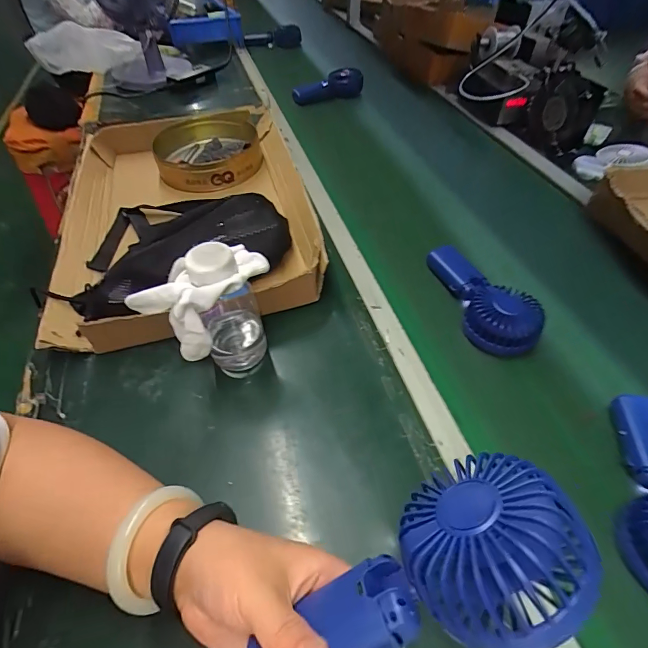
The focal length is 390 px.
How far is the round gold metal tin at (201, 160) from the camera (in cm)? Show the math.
Edge pixels: (153, 155), (263, 155)
Physical span ≈ 20.0 cm
Span in the image = 263 − 153 = 110 px
Depth = focal length × physical span / span in the image = 390 × 20.0 / 110 = 70.9 cm
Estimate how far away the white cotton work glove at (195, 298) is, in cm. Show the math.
Edge pixels: (267, 260), (180, 353)
Physical span ≈ 12.2 cm
Span in the image = √((267 − 180)² + (353 − 260)²) = 127 px
Depth = focal length × physical span / span in the image = 390 × 12.2 / 127 = 37.5 cm
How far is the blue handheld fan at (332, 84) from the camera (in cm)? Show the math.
Edge pixels: (292, 91), (363, 81)
Physical span ≈ 18.4 cm
Span in the image = √((363 − 292)² + (91 − 81)²) = 72 px
Depth = focal length × physical span / span in the image = 390 × 18.4 / 72 = 99.7 cm
